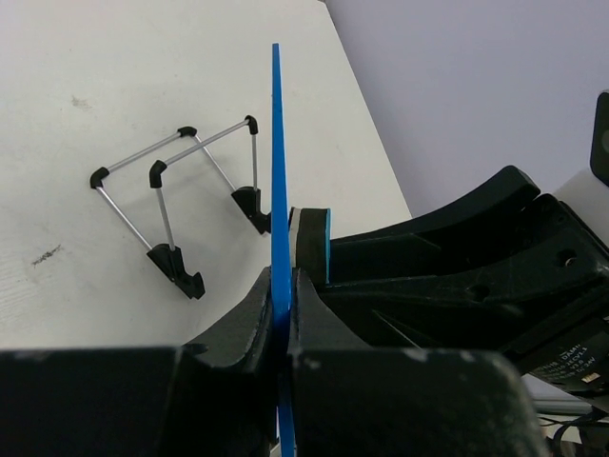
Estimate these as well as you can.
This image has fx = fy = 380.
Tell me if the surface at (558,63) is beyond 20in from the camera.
Yes.

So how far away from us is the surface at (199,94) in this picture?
I'd say 52.0cm.

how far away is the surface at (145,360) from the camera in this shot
About 3.4cm from the camera.

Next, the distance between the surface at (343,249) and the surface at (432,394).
Roughly 15.4cm in a straight line.

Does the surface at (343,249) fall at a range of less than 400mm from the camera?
Yes.

